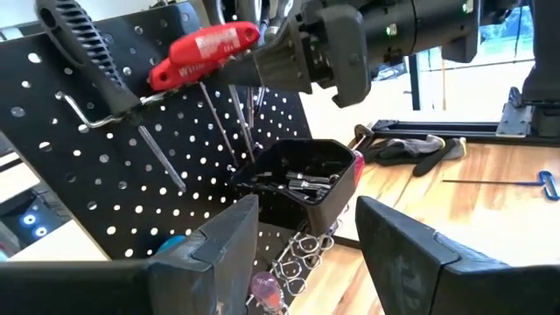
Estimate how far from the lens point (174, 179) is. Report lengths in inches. Point (174, 179) lies at roughly 9.3 inches from the camera.
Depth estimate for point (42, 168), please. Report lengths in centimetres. Seen from the camera, point (42, 168) lies at a depth of 18.7 centimetres.
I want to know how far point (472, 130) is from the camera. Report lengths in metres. The camera is separated from point (472, 130) by 0.701 metres.
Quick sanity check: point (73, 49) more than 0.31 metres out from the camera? no
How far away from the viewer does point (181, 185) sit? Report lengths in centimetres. The distance between the lens and point (181, 185) is 23.5 centimetres.
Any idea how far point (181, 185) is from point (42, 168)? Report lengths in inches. The 3D distance between point (181, 185) and point (42, 168) comes to 3.6 inches.
